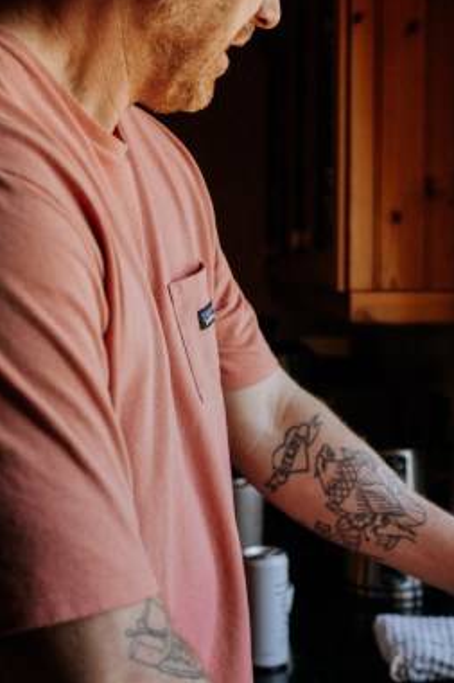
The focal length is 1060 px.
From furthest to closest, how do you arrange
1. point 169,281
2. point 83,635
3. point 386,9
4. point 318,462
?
point 386,9, point 318,462, point 169,281, point 83,635

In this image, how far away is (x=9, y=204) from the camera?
2.29 ft

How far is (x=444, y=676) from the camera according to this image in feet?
4.86

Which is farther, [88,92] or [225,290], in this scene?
[225,290]

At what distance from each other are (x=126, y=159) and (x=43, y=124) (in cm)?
22

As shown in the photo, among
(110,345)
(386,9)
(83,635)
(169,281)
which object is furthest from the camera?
(386,9)

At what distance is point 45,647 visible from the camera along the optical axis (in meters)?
0.68

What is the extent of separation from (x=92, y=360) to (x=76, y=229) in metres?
0.10

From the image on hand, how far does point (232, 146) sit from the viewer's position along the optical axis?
3.88 metres

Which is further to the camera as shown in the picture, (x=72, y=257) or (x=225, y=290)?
(x=225, y=290)

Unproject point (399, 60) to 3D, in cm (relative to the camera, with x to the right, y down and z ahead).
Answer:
(32, -52, 193)

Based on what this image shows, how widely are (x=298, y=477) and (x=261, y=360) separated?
0.15m

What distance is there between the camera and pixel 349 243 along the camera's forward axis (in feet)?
6.46

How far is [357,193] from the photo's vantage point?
6.41 ft

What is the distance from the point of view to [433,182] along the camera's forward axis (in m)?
1.96

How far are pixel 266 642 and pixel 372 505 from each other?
1.39ft

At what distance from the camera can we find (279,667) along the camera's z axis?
1.55 meters

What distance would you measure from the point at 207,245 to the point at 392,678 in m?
0.71

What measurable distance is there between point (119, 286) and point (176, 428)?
0.60ft

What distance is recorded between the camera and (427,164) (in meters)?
1.96

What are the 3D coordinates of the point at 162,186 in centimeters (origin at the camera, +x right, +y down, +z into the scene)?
(-7, -16, 111)

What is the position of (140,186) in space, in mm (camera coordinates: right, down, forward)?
(-85, -154, 1050)
